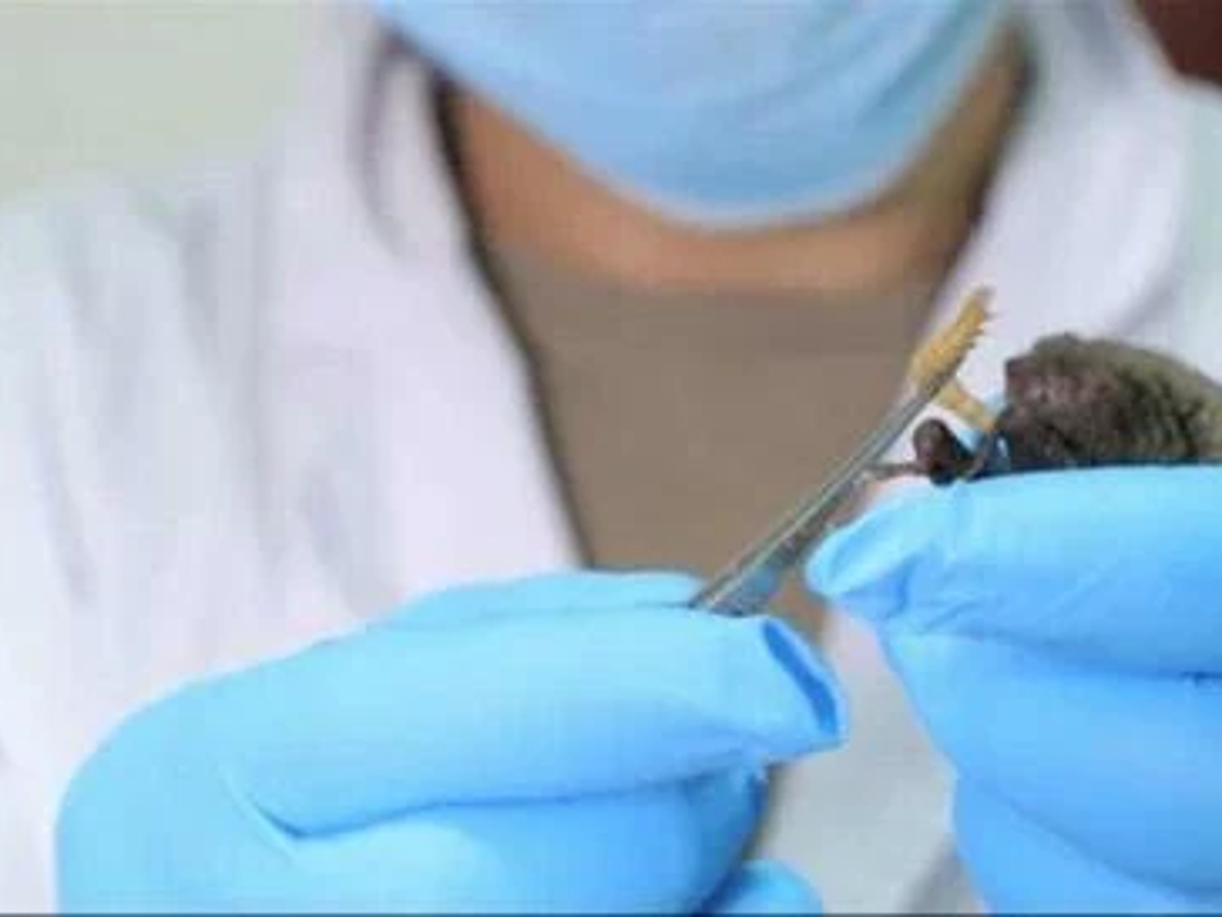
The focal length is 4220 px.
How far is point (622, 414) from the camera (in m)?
0.692
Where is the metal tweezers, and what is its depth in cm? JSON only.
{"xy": [807, 518], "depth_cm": 53.0}
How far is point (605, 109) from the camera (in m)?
0.660
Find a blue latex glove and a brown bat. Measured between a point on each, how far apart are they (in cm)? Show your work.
Blue latex glove: at (464, 764), depth ≈ 54.4 cm
Brown bat: at (1096, 414), depth ≈ 55.0 cm
Difference across the image ≈ 9.3 cm
Depth difference = 55.0 - 54.4 = 0.6 cm
Straight-line distance = sqrt(difference across the image^2 + depth difference^2) = sqrt(9.3^2 + 0.6^2) = 9.3 cm
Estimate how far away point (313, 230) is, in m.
0.703
